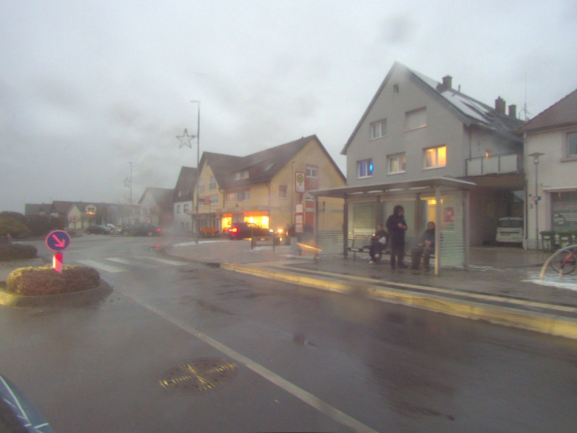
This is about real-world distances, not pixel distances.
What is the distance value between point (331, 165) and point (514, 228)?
27380 mm

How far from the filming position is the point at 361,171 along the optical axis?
1171 inches

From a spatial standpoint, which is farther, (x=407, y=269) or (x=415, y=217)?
(x=415, y=217)

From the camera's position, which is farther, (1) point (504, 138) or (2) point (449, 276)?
(1) point (504, 138)

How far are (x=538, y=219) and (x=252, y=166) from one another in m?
35.7

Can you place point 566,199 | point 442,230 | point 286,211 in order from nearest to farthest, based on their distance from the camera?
point 442,230 → point 566,199 → point 286,211

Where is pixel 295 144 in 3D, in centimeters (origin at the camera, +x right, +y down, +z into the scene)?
(93, -912, 4672)

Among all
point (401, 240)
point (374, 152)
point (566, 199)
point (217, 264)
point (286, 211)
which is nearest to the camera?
point (401, 240)

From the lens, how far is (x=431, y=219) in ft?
34.2

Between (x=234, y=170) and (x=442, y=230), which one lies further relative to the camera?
(x=234, y=170)

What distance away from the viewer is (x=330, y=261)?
12612mm

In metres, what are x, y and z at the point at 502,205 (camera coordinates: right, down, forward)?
(14.96, -0.72, 24.81)

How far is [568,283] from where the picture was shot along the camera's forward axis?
23.8 feet

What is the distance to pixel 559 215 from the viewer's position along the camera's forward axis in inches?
725

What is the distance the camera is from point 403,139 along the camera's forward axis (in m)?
25.0

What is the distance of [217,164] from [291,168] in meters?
16.5

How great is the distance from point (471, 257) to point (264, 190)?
33.3 metres

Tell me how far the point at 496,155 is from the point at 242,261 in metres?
20.0

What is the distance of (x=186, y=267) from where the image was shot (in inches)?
479

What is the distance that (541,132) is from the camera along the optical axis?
1881cm

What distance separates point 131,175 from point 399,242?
39.2 meters

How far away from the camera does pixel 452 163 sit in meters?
22.0

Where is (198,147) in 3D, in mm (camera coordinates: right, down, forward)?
(-5329, -3988, 21489)
